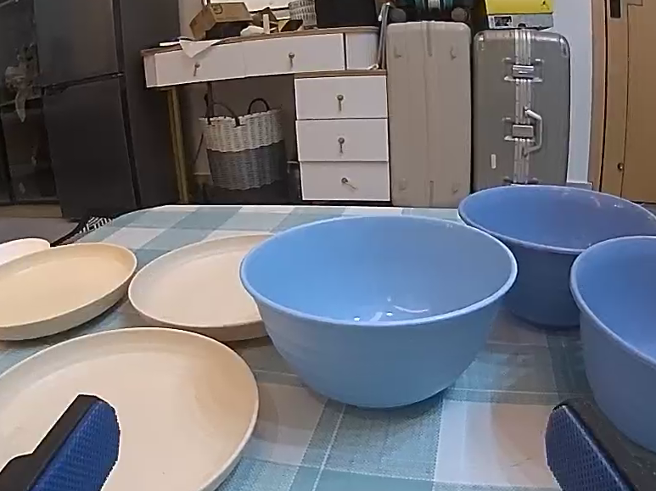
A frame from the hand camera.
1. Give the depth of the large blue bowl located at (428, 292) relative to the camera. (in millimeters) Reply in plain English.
From where the picture was taken, the large blue bowl located at (428, 292) is about 411 mm away.
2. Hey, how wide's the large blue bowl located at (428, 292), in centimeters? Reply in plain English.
In reality, the large blue bowl located at (428, 292) is 13.6 cm wide.
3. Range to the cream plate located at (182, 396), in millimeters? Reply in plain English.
Relative to the camera, the cream plate located at (182, 396) sits at a depth of 347 mm.
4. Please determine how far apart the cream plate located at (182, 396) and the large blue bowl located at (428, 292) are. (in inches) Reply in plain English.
The Euclidean distance from the cream plate located at (182, 396) to the large blue bowl located at (428, 292) measures 8.1 in.
